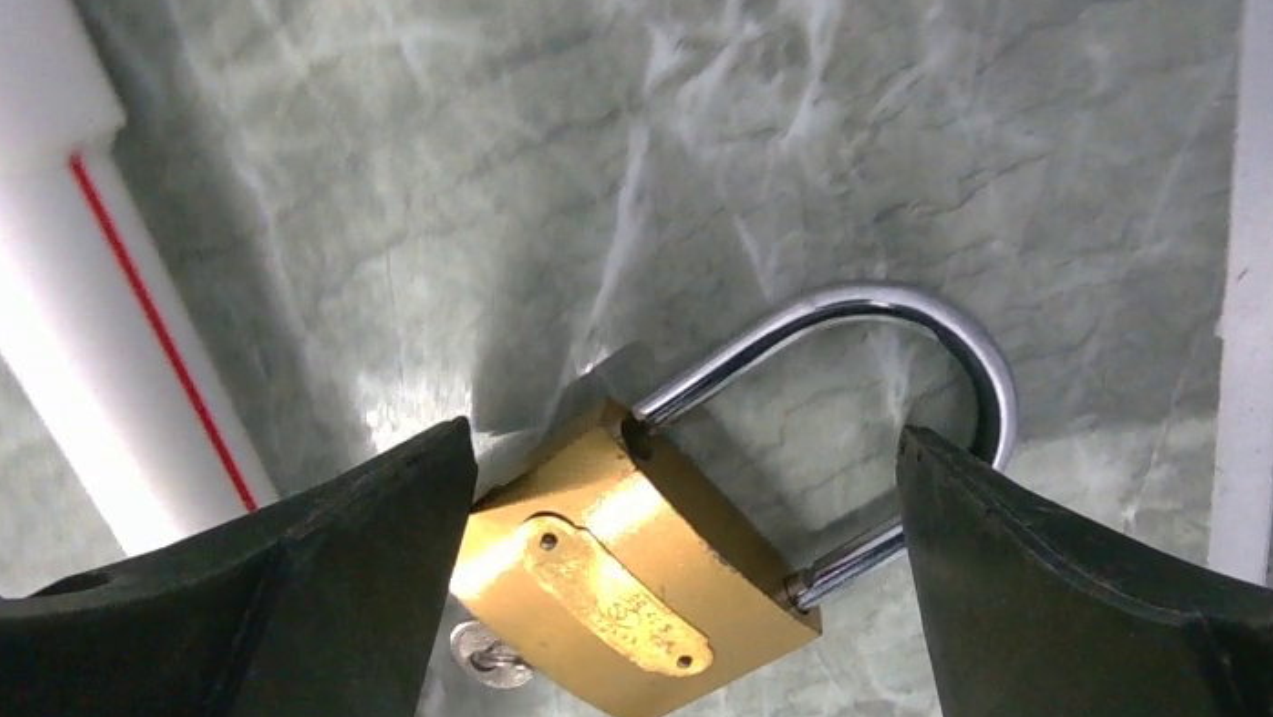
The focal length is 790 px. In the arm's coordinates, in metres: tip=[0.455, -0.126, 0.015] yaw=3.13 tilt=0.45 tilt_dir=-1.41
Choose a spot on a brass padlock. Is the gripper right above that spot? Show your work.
Brass padlock: at (628, 592)
Spot straight below the gripper: (682, 440)
Gap right in the image ≈ -0.009 m
Gap up in the image ≈ -0.025 m
Image right, in the arm's axes = (cos(yaw), sin(yaw)) = (cos(3.13), sin(3.13)) = (-1.000, 0.012)
Image up, in the arm's axes = (-sin(yaw), cos(yaw)) = (-0.012, -1.000)
Move = gap right * image right + gap up * image up = -0.009 * (-1.000, 0.012) + (-0.025) * (-0.012, -1.000) = (0.009, 0.025) m
Goal = tip + move = (0.455, -0.126) + (0.009, 0.025) = (0.464, -0.101) m
Length of the move = sqrt(0.009^2 + 0.025^2) = 0.027 m
Lined up (within 0.02 m)? 0.027 >= 0.02, so no
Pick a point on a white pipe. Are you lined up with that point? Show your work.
White pipe: at (51, 270)
Spot straight below the gripper: (682, 440)
Gap right in the image ≈ -0.091 m
Gap up in the image ≈ 0.040 m
Image right, in the arm's axes = (cos(yaw), sin(yaw)) = (cos(3.13), sin(3.13)) = (-1.000, 0.012)
Image up, in the arm's axes = (-sin(yaw), cos(yaw)) = (-0.012, -1.000)
Move = gap right * image right + gap up * image up = -0.091 * (-1.000, 0.012) + 0.040 * (-0.012, -1.000) = (0.091, -0.041) m
Goal = tip + move = (0.455, -0.126) + (0.091, -0.041) = (0.546, -0.167) m
Length of the move = sqrt(0.091^2 + (-0.041)^2) = 0.100 m
Lined up (within 0.02 m)? 0.100 >= 0.02, so no
